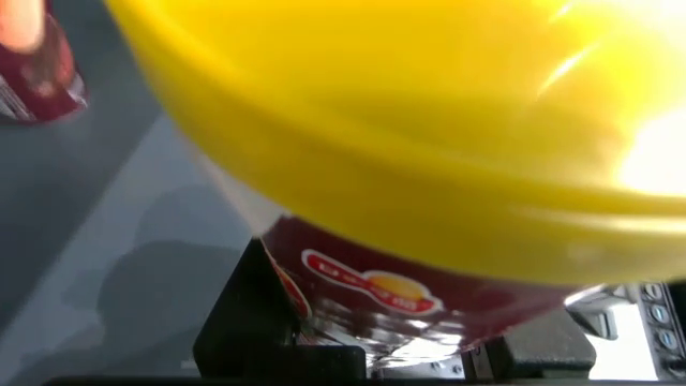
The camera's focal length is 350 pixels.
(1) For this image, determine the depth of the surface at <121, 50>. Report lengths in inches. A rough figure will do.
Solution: approx. 12 in
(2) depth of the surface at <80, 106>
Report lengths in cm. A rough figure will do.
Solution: approx. 27 cm
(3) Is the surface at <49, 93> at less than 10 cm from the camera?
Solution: no
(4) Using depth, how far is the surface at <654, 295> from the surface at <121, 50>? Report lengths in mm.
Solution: approx. 657 mm
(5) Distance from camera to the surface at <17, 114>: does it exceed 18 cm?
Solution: yes
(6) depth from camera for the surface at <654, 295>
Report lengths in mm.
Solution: approx. 438 mm
